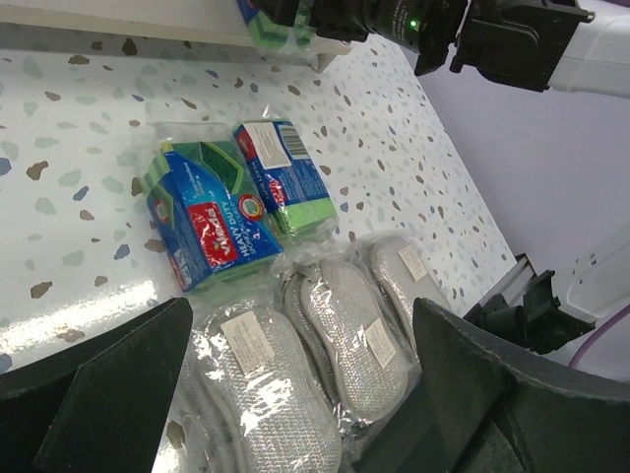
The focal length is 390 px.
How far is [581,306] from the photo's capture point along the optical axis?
1.498ft

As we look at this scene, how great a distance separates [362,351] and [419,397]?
120mm

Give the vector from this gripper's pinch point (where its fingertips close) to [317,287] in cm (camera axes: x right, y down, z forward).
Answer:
(0.5, 2.0, 21.0)

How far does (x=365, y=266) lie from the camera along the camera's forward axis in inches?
16.57

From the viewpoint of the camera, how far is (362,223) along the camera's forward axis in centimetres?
52.3

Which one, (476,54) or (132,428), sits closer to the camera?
(132,428)

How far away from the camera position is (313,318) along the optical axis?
1.125 ft

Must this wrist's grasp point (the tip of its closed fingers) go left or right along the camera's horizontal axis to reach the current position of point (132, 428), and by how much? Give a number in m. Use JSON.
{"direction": "left", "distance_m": 0.042}

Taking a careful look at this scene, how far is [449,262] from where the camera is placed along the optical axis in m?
0.623

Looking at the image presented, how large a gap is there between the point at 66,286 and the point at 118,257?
4.3cm

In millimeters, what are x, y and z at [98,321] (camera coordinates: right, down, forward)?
(-166, 61, 284)

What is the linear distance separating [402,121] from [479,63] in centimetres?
42.4

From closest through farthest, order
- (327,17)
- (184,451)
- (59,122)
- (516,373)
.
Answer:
1. (516,373)
2. (184,451)
3. (59,122)
4. (327,17)

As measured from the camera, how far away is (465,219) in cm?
71.7

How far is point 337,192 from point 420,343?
392mm

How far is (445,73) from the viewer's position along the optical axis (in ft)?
2.680

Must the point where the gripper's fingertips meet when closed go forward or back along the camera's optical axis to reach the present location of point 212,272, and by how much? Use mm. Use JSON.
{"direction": "forward", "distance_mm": 143}

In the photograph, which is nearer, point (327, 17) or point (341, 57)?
point (327, 17)

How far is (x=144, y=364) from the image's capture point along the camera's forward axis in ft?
0.351

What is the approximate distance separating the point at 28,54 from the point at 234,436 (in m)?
0.357

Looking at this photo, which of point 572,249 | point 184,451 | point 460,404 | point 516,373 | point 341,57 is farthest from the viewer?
point 572,249

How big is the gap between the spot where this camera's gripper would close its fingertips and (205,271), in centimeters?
16.9

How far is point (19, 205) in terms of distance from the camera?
28.0 centimetres

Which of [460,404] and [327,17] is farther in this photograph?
[327,17]

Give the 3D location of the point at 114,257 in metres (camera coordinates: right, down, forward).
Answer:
(-0.167, 0.014, 0.308)

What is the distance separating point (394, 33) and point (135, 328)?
1.008 ft

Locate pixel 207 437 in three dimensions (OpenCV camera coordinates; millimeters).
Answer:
(-80, 138, 267)
